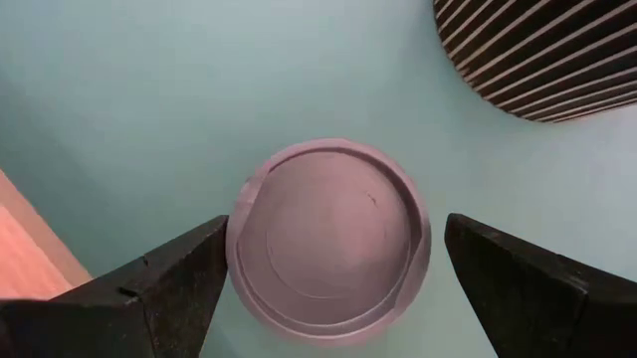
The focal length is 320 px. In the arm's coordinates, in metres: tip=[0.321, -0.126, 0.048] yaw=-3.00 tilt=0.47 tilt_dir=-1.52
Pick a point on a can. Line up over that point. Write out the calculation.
Can: at (328, 239)
Where the gripper would land: (349, 233)
Offset right in the picture ≈ -0.006 m
Offset up in the picture ≈ -0.002 m
Picture right, in the arm's axes = (cos(yaw), sin(yaw)) = (cos(-3.00), sin(-3.00)) = (-0.990, -0.141)
Picture up, in the arm's axes = (-sin(yaw), cos(yaw)) = (0.141, -0.990)
Move = offset right × picture right + offset up × picture up = -0.006 × (-0.990, -0.141) + (-0.002) × (0.141, -0.990) = (0.006, 0.003) m
New position = tip + move = (0.321, -0.126) + (0.006, 0.003) = (0.327, -0.123) m
Distance to move = √(0.006² + 0.003²) = 0.007 m
Lined up already (within 0.02 m)? 0.007 < 0.02, so yes
